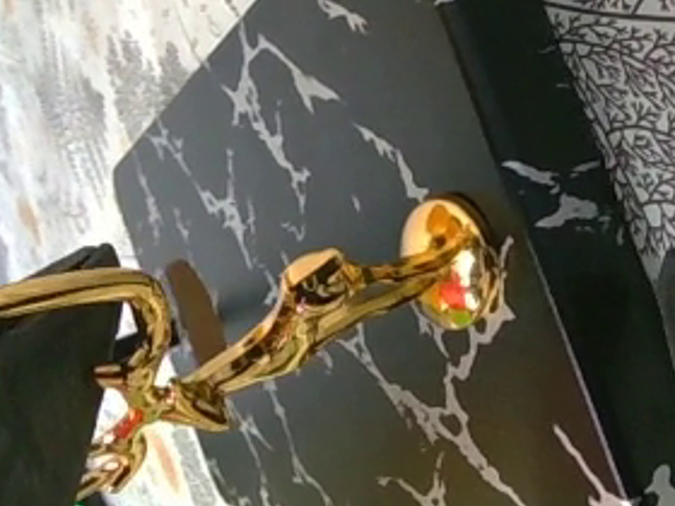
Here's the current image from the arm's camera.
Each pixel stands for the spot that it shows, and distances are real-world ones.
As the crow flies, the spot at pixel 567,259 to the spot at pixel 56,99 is 17.1 inches.
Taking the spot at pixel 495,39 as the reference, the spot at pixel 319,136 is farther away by 2.1 inches.
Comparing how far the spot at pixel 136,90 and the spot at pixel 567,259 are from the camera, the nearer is the spot at pixel 567,259.
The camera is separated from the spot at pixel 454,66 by 6.0 inches.
